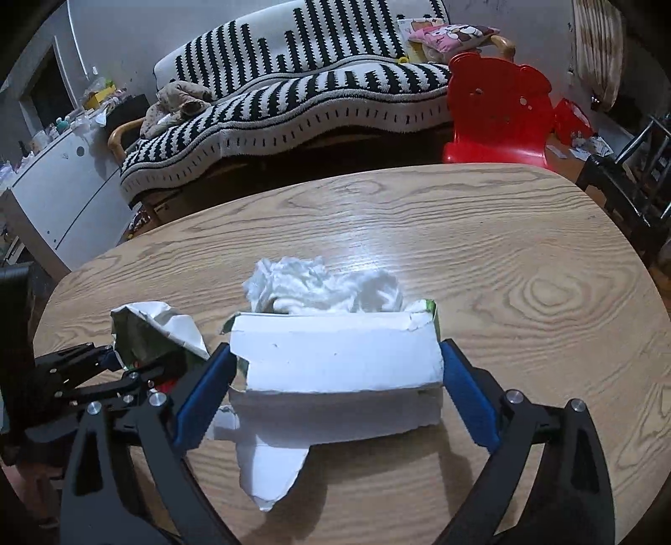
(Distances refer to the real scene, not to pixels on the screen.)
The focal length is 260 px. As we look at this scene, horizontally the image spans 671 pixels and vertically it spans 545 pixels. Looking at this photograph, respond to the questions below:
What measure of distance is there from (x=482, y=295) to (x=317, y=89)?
76.5cm

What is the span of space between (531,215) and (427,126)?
2.029 ft

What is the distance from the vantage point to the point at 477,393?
0.240ft

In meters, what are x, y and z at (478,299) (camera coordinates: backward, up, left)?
(-0.172, -0.018, -0.106)

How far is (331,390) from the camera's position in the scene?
97 millimetres

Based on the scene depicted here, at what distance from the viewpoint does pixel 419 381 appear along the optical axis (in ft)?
0.329

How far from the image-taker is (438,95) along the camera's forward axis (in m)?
0.595

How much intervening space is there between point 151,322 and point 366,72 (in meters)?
0.883

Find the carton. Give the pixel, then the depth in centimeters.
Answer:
(155, 327), 13.9 centimeters

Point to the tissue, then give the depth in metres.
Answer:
[323,285], 0.174 metres

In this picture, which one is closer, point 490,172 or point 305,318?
point 305,318

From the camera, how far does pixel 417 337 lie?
0.368 feet

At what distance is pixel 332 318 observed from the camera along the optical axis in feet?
0.388

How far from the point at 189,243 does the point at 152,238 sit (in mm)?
105

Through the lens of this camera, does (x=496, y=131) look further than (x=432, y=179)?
Yes

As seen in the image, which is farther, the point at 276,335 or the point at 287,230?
the point at 287,230

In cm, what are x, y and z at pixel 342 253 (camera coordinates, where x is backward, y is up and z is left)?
(-22.5, 1.9, -0.5)

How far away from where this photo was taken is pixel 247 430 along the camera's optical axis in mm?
104

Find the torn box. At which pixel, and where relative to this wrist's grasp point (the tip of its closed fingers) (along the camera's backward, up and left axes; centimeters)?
[340,361], offset (2.4, 0.0, 0.0)

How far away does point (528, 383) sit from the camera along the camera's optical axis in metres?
0.125
